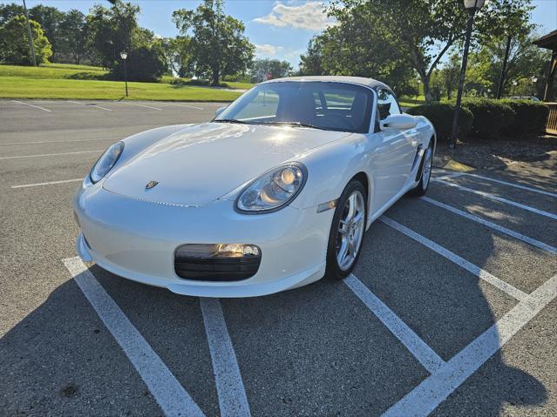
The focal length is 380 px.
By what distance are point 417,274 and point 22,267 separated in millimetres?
2859

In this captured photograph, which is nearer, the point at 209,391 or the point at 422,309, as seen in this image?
the point at 209,391

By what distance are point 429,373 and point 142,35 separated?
6541cm

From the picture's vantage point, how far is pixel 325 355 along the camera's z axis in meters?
1.94

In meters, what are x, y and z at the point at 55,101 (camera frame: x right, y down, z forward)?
(-12.03, -5.78, 20.41)

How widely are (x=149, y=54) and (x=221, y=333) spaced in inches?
2272

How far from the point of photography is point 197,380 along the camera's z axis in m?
1.74

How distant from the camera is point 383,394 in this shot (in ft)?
5.60

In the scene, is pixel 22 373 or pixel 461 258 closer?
pixel 22 373

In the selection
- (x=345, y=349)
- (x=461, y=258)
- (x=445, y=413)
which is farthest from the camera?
(x=461, y=258)

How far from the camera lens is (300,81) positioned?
362 centimetres

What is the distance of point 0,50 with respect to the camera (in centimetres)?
5717

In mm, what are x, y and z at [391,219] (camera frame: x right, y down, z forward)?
(1192, 119, 3988)

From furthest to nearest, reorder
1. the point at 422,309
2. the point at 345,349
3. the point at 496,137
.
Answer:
the point at 496,137 → the point at 422,309 → the point at 345,349

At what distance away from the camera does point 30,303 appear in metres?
2.26

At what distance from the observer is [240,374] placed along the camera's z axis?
1788 millimetres

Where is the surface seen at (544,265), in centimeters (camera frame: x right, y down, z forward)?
(219, 47, 312)

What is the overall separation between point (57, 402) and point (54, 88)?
31.9m

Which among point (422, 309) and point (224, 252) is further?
point (422, 309)

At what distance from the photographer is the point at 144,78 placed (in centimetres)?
5192

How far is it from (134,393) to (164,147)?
1.64 metres

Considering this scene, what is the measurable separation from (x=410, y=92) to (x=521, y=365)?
6294 centimetres

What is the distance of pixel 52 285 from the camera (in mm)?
2461
